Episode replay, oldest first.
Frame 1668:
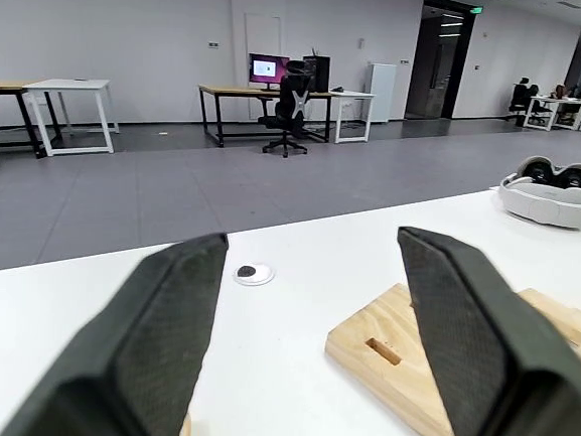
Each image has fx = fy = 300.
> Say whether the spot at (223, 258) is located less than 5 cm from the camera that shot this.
no
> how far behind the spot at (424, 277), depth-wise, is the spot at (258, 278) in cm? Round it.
35
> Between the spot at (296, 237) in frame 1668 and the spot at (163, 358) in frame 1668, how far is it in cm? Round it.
49
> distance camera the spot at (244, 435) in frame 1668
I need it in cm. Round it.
25
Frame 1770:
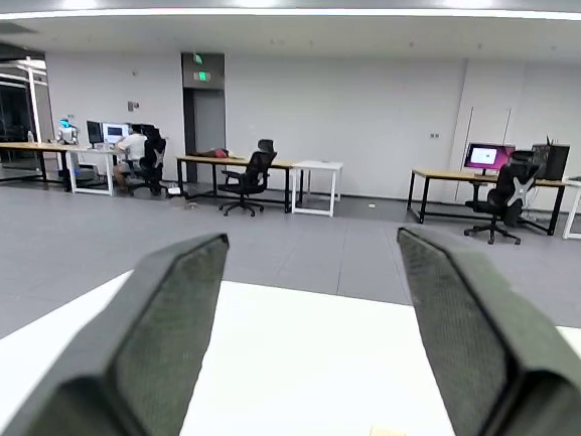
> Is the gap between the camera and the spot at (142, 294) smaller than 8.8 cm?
yes
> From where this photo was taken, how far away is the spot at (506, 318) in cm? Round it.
5
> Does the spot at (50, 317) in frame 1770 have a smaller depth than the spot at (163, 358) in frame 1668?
no
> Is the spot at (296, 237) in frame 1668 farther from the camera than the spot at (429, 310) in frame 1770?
yes
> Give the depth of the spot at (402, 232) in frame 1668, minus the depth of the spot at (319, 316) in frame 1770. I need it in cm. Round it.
-46
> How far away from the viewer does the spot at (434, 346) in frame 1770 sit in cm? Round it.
7
